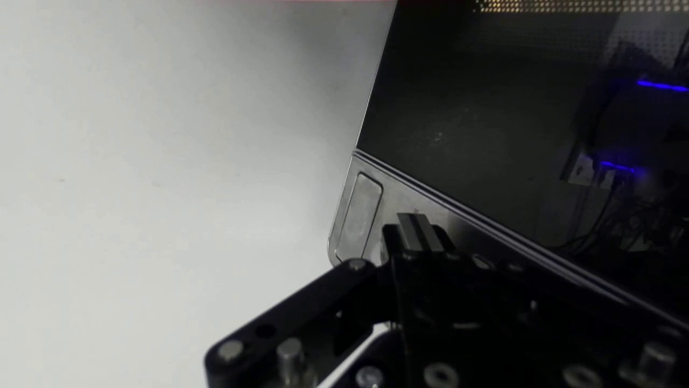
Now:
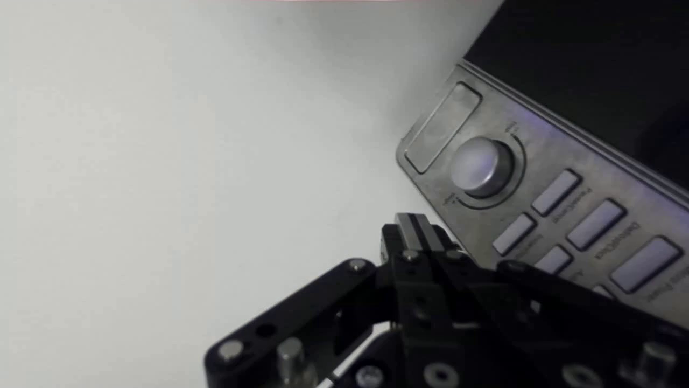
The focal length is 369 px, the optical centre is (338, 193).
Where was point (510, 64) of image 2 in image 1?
[395, 150]
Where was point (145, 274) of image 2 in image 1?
out of view
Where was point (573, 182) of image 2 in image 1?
hidden
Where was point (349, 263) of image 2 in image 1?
on the gripper
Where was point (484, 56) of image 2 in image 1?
[373, 144]
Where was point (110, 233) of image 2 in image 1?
out of view
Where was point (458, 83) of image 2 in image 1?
[359, 174]
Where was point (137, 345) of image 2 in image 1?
out of view
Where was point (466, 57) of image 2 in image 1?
[358, 146]
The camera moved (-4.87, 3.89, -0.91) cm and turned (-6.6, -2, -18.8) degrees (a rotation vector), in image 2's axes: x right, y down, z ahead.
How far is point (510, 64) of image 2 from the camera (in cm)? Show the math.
In image 1: (395, 150)
Lens distortion: small
With the camera's turn undone = (395, 150) rotated by (6.6, 2, 18.8) degrees = (427, 130)
Disparity in x = 427 - 510 = -83 px
Pixels from centre = 427 - 338 = 89 px
Depth = (focal length × move right - pixels from centre × move ahead) / disparity = (369 × (-4.87) - 89 × (-0.91)) / (-83) = (-1797.03 - (-80.99)) / (-83) = -1716.04 / (-83) = 20.7 cm
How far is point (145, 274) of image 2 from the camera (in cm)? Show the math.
In image 1: out of view, so can't triangulate
Depth ≈ 28.6 cm
